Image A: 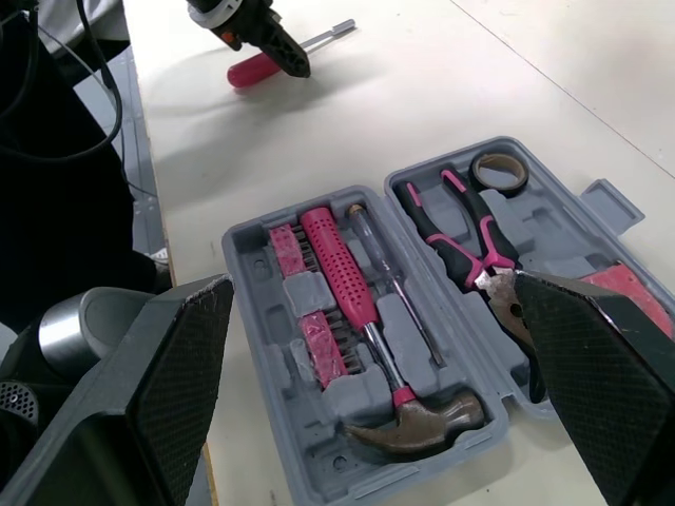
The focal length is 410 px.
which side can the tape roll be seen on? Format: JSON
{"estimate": "right"}
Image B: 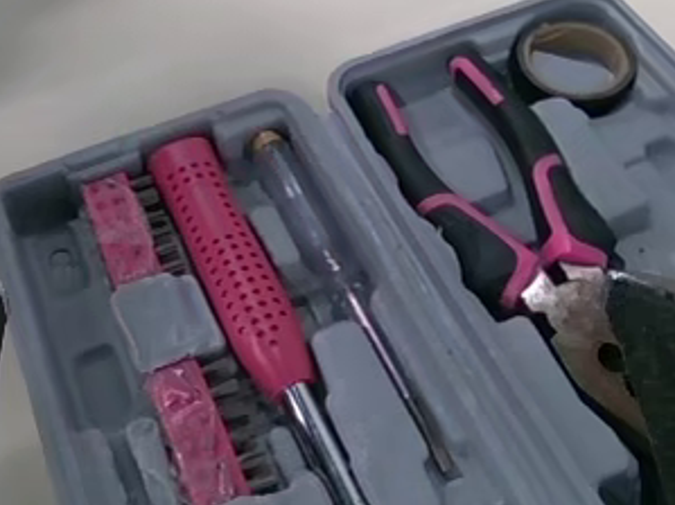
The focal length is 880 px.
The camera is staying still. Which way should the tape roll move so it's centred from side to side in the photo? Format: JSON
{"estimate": "left"}
